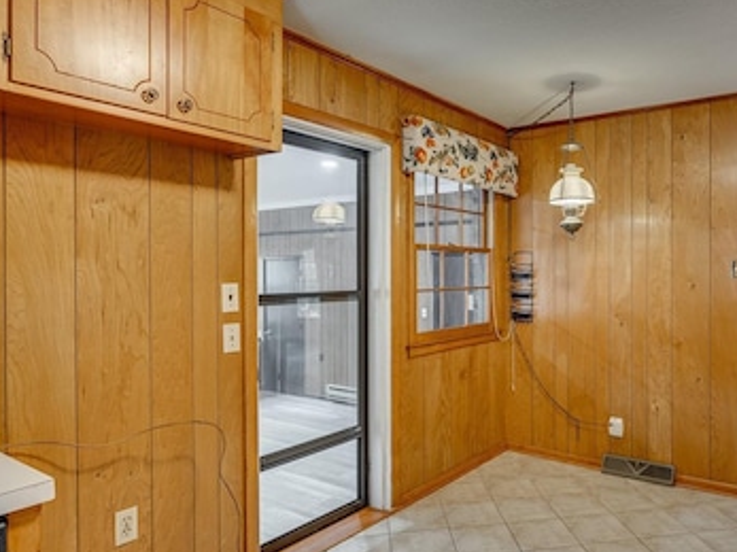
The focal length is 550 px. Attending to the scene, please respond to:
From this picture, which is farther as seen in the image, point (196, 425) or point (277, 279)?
point (277, 279)

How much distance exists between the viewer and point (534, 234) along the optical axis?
3.93 meters

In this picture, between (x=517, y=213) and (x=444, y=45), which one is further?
(x=517, y=213)

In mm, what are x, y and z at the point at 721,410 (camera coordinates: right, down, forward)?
(2179, 837, 3015)

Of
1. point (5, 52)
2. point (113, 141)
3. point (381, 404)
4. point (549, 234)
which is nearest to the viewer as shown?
point (5, 52)

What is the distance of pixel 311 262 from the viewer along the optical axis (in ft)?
10.1

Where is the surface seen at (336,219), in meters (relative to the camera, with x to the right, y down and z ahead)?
(-0.14, -0.32, 3.20)

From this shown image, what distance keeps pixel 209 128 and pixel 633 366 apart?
2.92 metres

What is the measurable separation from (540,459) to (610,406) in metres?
0.66

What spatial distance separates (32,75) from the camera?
1.68 m

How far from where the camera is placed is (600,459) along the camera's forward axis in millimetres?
3568

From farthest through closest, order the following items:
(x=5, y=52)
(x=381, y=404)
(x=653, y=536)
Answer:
(x=381, y=404) > (x=653, y=536) > (x=5, y=52)

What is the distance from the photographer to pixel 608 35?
7.65ft

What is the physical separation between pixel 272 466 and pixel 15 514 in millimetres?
1510

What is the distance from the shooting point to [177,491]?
230 centimetres

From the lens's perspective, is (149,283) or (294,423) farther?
(294,423)

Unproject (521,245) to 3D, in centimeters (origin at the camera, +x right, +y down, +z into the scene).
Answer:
(118, -24, 400)

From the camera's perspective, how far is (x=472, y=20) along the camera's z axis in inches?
91.3

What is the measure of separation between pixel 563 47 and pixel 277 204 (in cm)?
161

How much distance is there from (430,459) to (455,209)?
5.45 ft

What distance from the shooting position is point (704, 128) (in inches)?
121

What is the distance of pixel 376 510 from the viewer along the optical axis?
3.19 metres

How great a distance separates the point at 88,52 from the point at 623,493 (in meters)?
3.34
